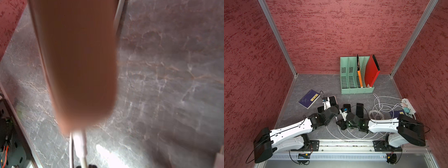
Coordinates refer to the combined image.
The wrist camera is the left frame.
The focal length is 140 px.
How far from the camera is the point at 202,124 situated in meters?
0.133

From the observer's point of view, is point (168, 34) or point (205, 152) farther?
point (168, 34)

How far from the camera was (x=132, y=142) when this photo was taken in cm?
15.0

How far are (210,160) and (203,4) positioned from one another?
5.31 inches

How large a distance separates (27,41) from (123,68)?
0.297 meters

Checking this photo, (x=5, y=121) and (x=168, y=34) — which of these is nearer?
(x=168, y=34)

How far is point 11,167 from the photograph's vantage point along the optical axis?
8.48 inches

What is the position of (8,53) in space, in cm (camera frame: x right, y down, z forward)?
(-32.3, -9.2, 38.5)

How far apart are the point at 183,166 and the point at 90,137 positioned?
0.099m

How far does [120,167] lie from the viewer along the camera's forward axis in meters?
0.148

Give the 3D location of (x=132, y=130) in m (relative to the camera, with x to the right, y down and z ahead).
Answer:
(0.021, 0.047, 0.154)

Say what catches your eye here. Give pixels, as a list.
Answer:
- white charging cable [83, 158]

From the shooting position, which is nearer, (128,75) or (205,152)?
(205,152)

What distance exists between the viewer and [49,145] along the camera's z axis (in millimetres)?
202

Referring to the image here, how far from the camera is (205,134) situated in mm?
130

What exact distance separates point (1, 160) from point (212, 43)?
0.372m

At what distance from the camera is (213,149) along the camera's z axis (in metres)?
0.124

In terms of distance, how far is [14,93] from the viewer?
0.301 meters
